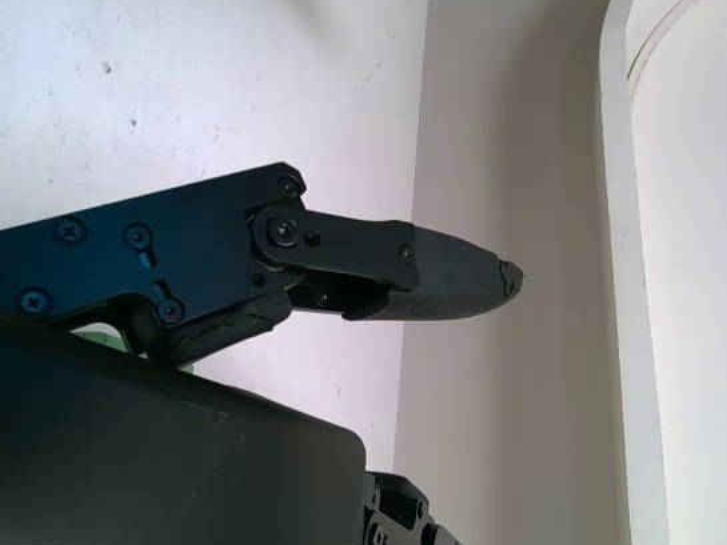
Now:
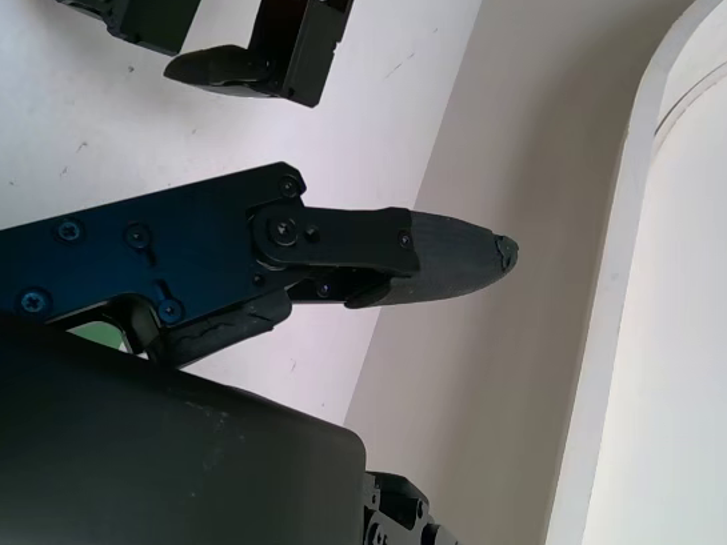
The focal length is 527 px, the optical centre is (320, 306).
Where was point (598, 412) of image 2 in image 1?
[645, 368]
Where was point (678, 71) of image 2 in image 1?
[632, 25]
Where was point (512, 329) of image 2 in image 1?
[536, 306]
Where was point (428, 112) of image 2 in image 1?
[402, 115]
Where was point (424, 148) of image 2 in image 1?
[406, 150]
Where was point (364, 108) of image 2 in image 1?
[346, 122]
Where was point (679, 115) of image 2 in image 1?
[641, 67]
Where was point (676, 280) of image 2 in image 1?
[681, 224]
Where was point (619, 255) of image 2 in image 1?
[625, 210]
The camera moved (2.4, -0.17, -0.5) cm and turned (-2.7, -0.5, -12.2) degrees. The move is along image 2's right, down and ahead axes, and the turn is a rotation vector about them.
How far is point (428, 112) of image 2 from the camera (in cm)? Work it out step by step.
In image 1: (402, 115)
Lens distortion: small
Corrected for the turn = (402, 115) rotated by (2.7, 0.5, 12.2) degrees = (450, 109)
Disparity in x = 450 - 428 = 22 px
Pixels from centre = 450 - 320 = 130 px
Depth = (focal length * move right - pixels from centre * move ahead) / disparity = (527 * 2.4 - 130 * (-0.5)) / 22 = (1264.8 - (-65)) / 22 = 1329.8 / 22 = 60.4 cm
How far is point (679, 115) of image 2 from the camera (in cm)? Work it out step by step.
In image 1: (641, 67)
Lens distortion: small
Corrected for the turn = (641, 67) rotated by (2.7, 0.5, 12.2) degrees = (701, 112)
Disparity in x = 701 - 679 = 22 px
Pixels from centre = 701 - 320 = 381 px
Depth = (focal length * move right - pixels from centre * move ahead) / disparity = (527 * 2.4 - 381 * (-0.5)) / 22 = (1264.8 - (-190.5)) / 22 = 1455.3 / 22 = 66.1 cm
